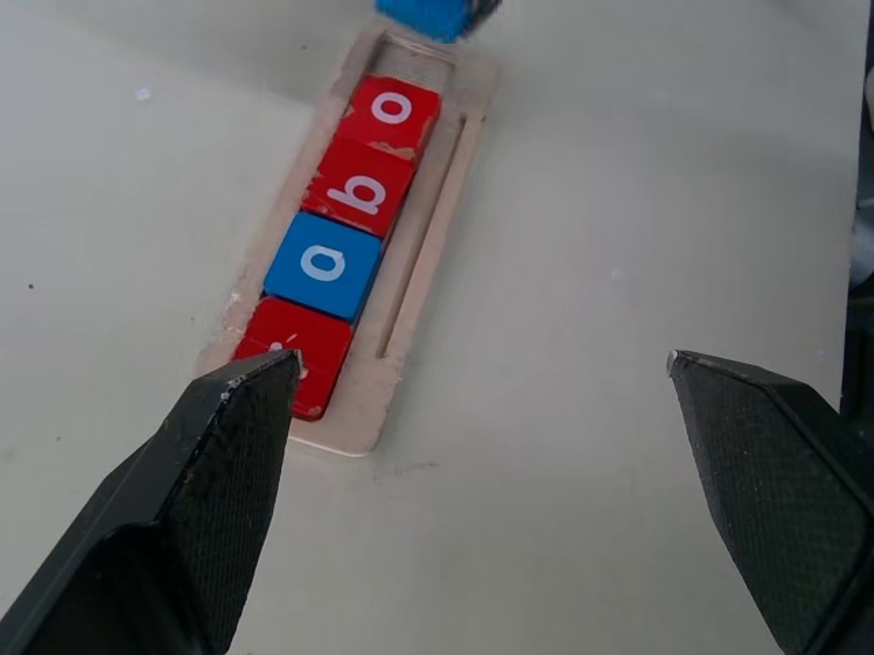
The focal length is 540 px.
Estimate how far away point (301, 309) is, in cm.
17.2
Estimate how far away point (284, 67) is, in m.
0.206
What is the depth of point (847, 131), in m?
0.246
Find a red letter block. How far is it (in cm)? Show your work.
Location: (392, 115)
Edge pixels: (351, 102), (430, 129)
Apparent size = √((430 − 351)² + (129 − 102)²) = 83 px
Physical size ≈ 3.1 cm
Distance from the camera = focal length × physical size ÷ apparent size = 540 × 3.1 ÷ 83 = 20.2 cm
